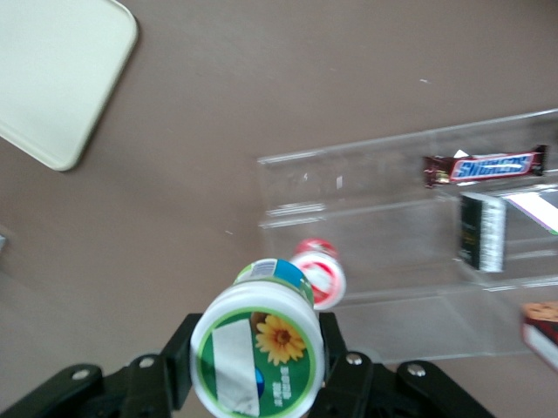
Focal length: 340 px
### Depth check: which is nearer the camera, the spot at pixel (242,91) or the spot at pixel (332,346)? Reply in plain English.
That would be the spot at pixel (332,346).

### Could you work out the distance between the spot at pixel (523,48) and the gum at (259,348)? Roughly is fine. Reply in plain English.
Roughly 51 centimetres in a straight line.

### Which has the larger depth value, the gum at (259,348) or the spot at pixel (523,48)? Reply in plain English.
The spot at pixel (523,48) is further.

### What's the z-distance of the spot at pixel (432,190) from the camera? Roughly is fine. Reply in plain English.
Its depth is about 45 centimetres.

